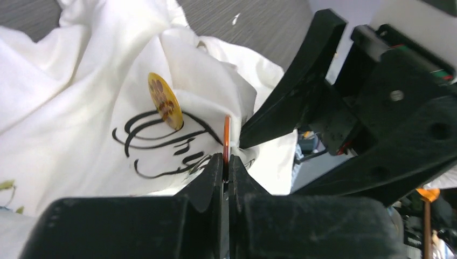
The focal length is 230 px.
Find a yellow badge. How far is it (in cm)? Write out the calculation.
Position in the image: (163, 101)
Edges: (151, 72), (179, 129)
Size in the image = sqrt((179 - 151)^2 + (129 - 72)^2) = 64 px
Physical size: about 4.4 cm
Depth = focal length * physical size / size in the image = 230 * 4.4 / 64 = 15.8 cm
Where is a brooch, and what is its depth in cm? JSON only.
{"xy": [226, 135], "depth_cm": 13.8}
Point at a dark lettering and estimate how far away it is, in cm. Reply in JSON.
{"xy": [156, 145], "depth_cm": 17.9}
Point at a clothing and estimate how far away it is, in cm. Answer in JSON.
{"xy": [70, 135], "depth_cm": 16.4}
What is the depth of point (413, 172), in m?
0.105
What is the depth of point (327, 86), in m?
0.173
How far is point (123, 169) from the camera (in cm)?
18.3
